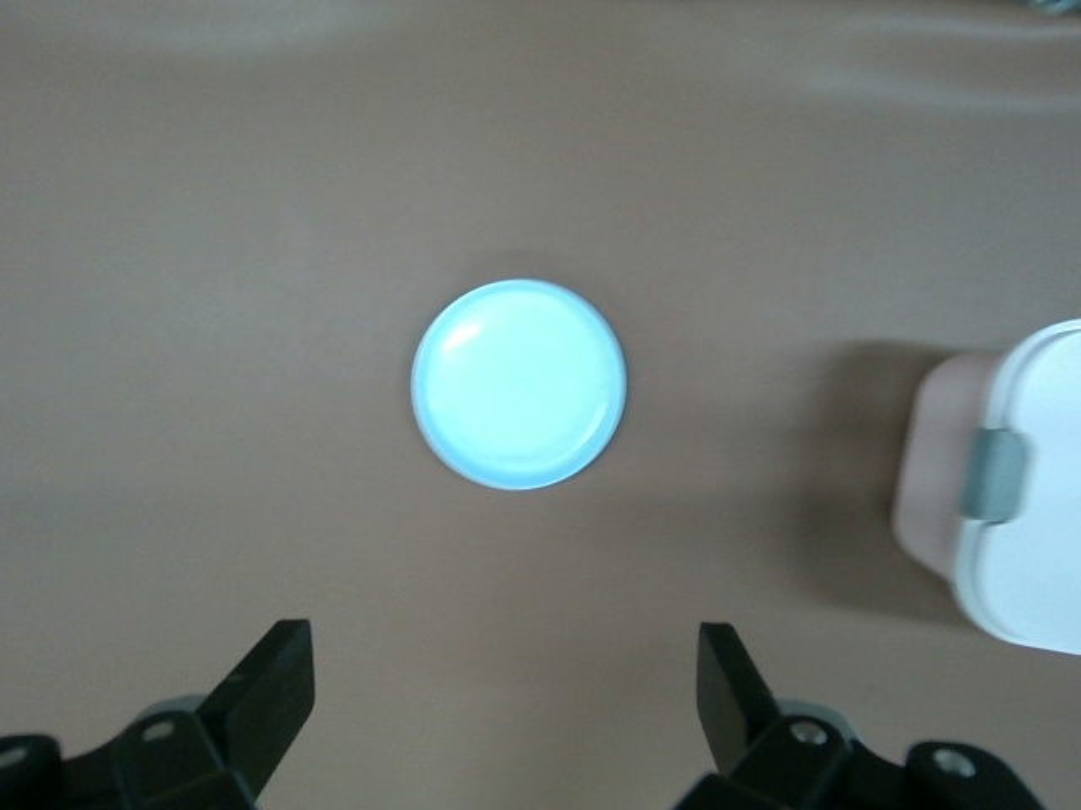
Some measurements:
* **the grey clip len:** 2.7 in
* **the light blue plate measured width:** 7.5 in
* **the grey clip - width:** 1.5 in
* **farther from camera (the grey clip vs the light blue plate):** the light blue plate
